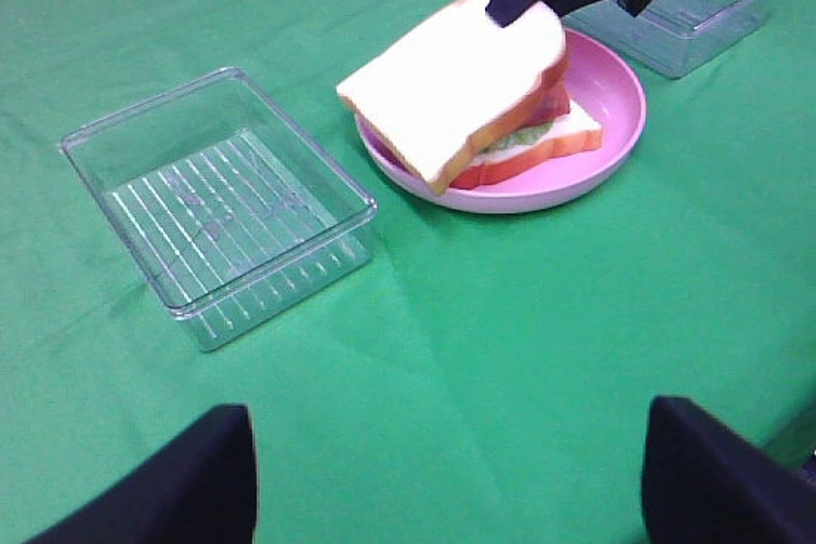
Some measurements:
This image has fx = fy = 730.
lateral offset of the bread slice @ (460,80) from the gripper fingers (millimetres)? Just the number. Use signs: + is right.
+14

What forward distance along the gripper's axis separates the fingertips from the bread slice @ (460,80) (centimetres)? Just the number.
38

